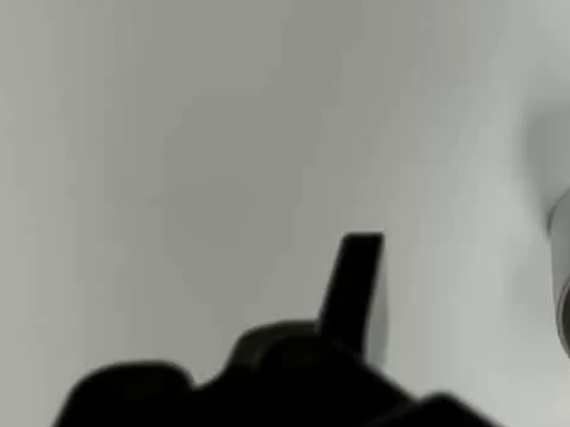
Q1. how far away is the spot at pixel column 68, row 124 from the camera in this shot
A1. approximately 22.7 in

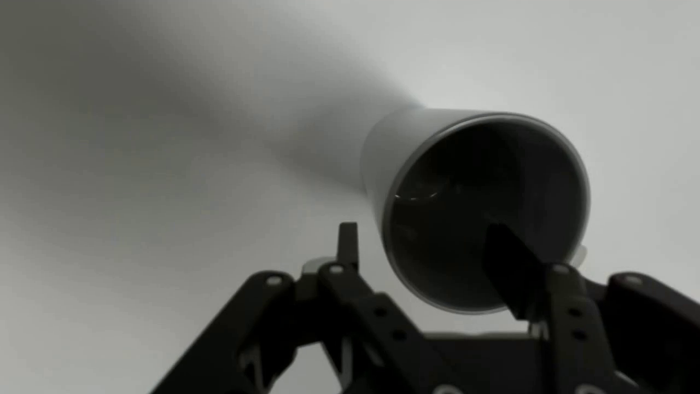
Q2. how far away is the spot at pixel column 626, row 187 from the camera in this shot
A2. approximately 11.6 in

